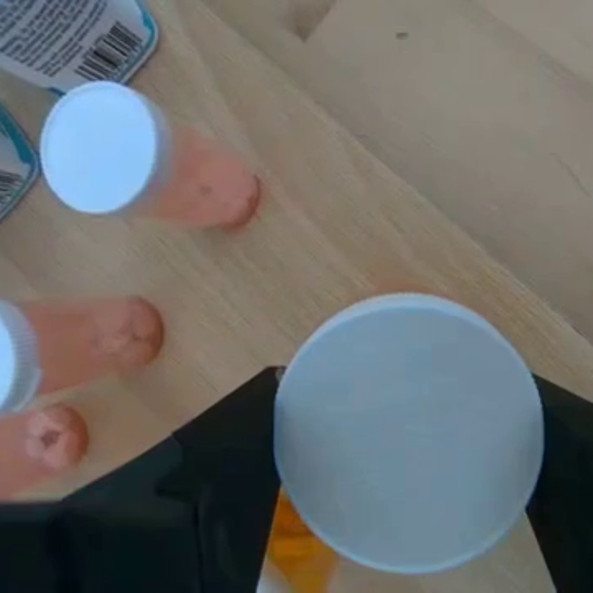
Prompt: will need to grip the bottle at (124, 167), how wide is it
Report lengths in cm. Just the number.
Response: 2.2

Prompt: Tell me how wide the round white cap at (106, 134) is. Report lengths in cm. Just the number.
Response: 2.7

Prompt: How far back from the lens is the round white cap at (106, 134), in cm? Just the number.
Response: 10.7

